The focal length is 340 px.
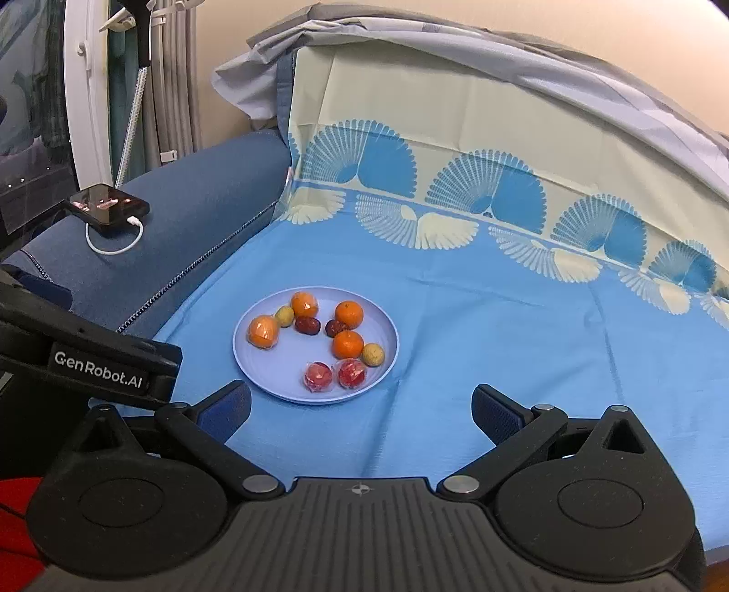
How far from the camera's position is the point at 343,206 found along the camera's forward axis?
29.15 inches

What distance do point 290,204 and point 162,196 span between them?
350mm

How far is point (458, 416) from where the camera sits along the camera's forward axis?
1.128ft

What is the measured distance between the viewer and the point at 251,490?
54 mm

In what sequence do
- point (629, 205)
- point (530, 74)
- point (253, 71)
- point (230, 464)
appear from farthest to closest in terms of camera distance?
point (253, 71) > point (629, 205) > point (530, 74) > point (230, 464)

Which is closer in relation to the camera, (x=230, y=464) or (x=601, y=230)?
(x=230, y=464)

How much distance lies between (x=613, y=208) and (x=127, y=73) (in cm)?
129.9

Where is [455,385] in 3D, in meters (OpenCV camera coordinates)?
(0.107, 0.092, 0.379)

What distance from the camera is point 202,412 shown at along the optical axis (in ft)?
0.30

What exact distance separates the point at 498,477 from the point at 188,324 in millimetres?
446

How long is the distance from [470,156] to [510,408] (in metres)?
0.68

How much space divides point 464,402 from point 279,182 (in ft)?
1.92

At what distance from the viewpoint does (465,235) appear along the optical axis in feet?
2.22

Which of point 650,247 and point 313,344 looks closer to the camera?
point 313,344

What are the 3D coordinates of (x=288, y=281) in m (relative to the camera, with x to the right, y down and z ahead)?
(-0.117, -0.039, 0.527)

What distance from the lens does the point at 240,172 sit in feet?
1.89

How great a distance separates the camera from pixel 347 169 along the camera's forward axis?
0.72m

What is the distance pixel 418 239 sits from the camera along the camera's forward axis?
0.66 metres

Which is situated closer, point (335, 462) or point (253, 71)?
point (335, 462)

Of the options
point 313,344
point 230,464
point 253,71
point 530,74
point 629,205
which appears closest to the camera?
point 230,464

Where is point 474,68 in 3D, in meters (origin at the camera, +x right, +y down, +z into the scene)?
(0.234, -0.500, 0.560)

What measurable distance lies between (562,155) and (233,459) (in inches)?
31.25

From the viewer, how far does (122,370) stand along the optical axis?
0.11m
